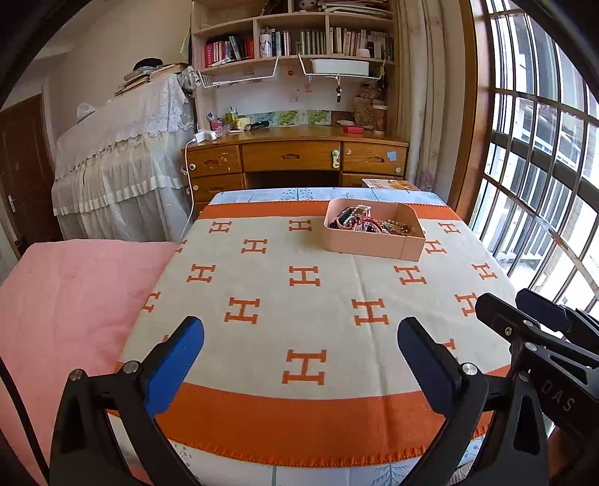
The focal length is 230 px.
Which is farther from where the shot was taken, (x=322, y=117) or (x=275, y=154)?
(x=322, y=117)

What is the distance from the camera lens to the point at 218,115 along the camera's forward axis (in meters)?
1.328

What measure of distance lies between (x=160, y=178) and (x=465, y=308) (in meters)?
1.363

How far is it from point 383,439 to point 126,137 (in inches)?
64.50

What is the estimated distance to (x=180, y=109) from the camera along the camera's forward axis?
1.021 m

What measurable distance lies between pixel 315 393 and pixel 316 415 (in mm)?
26

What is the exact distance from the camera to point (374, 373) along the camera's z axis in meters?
0.223

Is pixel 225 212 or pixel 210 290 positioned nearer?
pixel 210 290

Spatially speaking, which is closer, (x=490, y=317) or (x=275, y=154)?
(x=490, y=317)

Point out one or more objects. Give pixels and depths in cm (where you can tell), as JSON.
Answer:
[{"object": "pale curtain", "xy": [423, 94], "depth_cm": 75.7}, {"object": "orange-and-cream blanket", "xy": [300, 299], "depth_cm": 31.7}, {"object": "white lace cover", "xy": [124, 157]}, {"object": "wooden desk", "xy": [296, 157], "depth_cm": 105.3}, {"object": "bookshelf", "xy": [296, 37]}]

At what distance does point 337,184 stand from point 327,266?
2.937 ft

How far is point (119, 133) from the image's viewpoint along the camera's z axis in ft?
3.154

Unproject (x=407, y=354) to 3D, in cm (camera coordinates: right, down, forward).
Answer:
(5.2, 4.8, 9.4)

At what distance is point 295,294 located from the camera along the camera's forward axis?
1.068 ft

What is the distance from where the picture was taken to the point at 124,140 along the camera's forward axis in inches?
38.19

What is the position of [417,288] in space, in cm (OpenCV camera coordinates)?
(18.4, 5.2, 32.0)

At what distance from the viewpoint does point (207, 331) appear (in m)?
0.276

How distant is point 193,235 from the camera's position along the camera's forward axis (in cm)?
46.0
